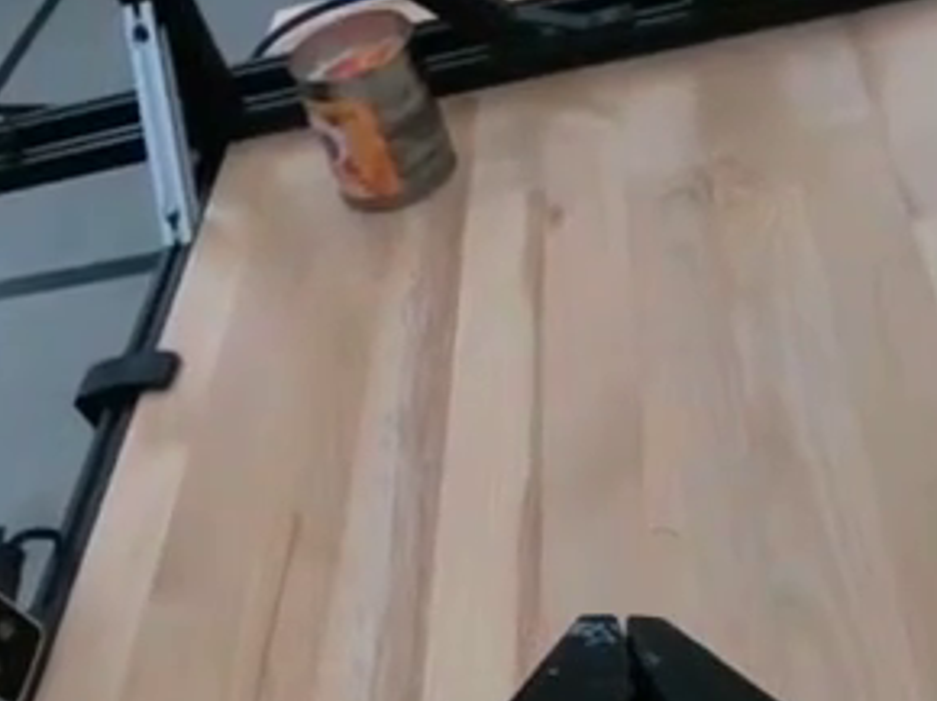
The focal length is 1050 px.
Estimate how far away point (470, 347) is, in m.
0.543
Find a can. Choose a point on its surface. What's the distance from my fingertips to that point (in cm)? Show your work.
Where the fingertips would meet: at (615, 659), depth ≈ 10.9 cm
Can: at (373, 114), depth ≈ 59.6 cm
Forward = object depth − fingertip depth = 59.6 − 10.9 = 48.7 cm
Right of the fingertips ≈ -9.1 cm
Down from the fingertips ≈ -22.8 cm
Straight-line distance = √(forward² + right² + down²) = √(48.7² + (-9.1)² + (-22.8)²) = 54.5 cm
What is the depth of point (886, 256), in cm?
51.0
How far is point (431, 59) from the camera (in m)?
0.706
